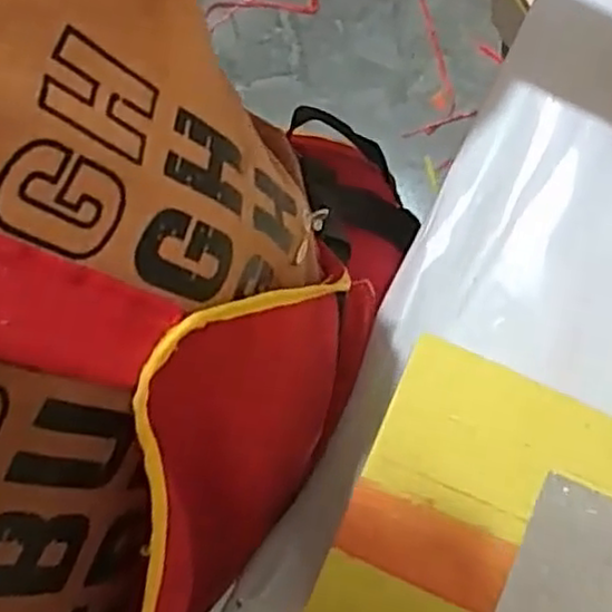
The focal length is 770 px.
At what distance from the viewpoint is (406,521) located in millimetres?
330

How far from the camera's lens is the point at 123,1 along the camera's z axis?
190 mm

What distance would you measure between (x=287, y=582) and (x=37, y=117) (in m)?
0.358

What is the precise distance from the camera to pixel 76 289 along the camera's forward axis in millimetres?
192

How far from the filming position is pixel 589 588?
320mm

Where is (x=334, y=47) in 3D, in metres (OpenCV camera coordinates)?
(0.054, -0.476, 1.369)

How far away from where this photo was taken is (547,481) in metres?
0.323

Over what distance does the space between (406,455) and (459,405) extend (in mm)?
30

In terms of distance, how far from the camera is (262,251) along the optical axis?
0.248 metres

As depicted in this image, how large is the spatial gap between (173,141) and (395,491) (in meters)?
0.186

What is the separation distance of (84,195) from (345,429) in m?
0.324

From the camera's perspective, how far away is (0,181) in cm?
17.5

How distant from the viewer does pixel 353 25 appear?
1362 millimetres

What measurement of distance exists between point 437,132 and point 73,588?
1217 mm

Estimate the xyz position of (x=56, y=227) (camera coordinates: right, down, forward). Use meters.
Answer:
(-0.056, -0.019, 0.186)

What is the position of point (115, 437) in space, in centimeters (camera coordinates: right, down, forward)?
(-4.8, 3.3, 22.3)

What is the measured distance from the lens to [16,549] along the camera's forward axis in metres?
0.212

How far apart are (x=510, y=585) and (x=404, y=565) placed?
0.044 m
